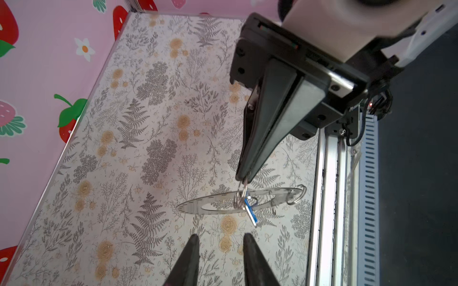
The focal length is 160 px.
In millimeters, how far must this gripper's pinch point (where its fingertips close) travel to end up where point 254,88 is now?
114

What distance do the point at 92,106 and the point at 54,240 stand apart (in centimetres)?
37.3

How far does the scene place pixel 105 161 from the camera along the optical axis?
46.6cm

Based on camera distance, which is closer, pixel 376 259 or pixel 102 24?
pixel 376 259

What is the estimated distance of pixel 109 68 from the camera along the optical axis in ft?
1.838

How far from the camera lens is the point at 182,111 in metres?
0.480

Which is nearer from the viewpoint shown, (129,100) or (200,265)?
(200,265)

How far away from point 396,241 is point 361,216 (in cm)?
7.2

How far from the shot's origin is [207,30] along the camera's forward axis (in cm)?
55.2

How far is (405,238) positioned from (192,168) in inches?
19.37

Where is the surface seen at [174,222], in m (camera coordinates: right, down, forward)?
(-0.119, 0.167, 0.400)

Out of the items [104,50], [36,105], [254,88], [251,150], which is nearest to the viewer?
[251,150]

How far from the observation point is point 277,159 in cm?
41.0

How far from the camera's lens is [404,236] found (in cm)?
33.6

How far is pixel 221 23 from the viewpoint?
55.4 centimetres

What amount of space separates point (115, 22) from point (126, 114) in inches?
15.01

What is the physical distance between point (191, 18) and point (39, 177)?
677mm

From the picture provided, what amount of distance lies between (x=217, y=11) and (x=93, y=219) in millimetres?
752

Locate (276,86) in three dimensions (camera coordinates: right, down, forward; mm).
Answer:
(37, -40, 108)

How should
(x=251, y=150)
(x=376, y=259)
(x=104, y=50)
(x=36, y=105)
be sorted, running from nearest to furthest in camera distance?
(x=251, y=150) → (x=376, y=259) → (x=36, y=105) → (x=104, y=50)

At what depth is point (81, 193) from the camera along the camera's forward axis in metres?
0.449

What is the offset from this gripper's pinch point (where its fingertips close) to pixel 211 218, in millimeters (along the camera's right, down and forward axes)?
(-26, 104, 299)

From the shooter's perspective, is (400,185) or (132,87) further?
(132,87)

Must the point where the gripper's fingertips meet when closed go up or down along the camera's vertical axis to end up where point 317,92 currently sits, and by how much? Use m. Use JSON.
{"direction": "up", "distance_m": 0.087}

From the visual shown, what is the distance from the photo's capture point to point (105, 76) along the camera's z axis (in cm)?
55.3

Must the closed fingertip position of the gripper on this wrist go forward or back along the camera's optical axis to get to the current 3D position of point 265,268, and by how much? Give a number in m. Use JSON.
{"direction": "back", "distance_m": 0.027}

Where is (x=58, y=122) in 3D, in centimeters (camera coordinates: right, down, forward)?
(-50.0, -8.2, 49.1)
